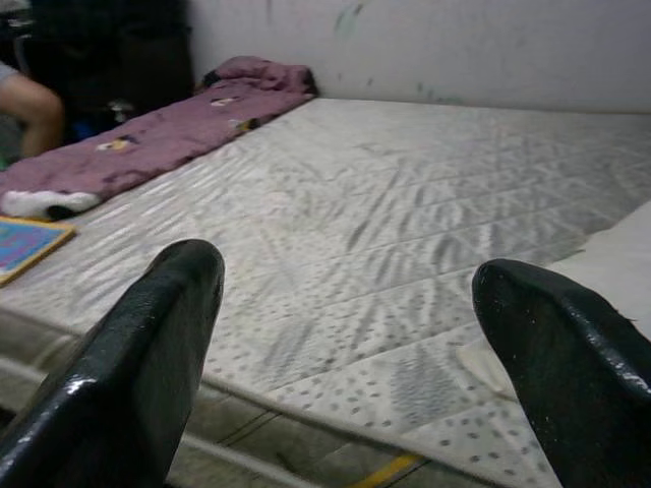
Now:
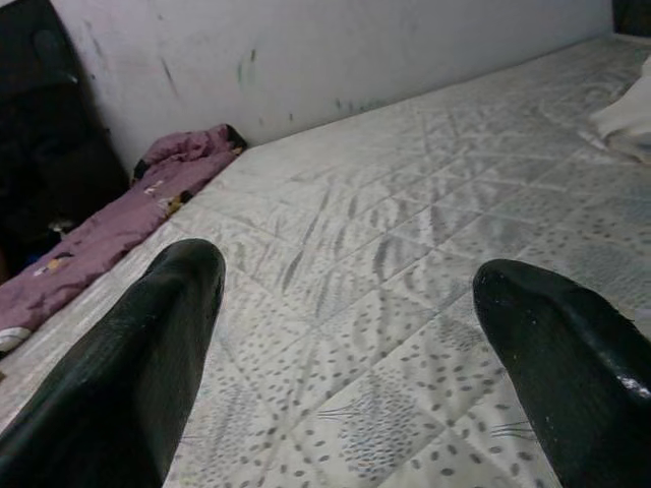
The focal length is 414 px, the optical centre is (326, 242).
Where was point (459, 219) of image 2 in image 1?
[516, 244]
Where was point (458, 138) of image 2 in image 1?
[528, 167]
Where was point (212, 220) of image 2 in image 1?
[278, 157]
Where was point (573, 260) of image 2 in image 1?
hidden
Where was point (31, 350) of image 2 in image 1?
[101, 218]
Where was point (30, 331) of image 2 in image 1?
[100, 201]
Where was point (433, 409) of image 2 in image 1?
[468, 388]
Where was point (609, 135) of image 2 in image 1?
out of view
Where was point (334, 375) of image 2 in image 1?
[387, 336]
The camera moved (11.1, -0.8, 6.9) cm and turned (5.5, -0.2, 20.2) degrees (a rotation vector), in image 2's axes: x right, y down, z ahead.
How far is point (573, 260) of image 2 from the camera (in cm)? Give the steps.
Same point in image 1: hidden, so can't triangulate
Depth by eye ≈ 44.4 cm
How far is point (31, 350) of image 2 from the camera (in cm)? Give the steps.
Same point in image 1: (101, 218)
Lens distortion: small
Corrected for the turn = (101, 218) rotated by (-5.5, 0.2, -20.2) degrees = (114, 336)
Disparity in x = 114 - 31 = 83 px
Pixels from centre = 114 - 326 = -212 px
Depth = (focal length × move right - pixels from centre × move ahead) / disparity = (414 × 11.1 - (-212) × 6.9) / 83 = (4595.4 - (-1462.8)) / 83 = 6058.2 / 83 = 73.0 cm
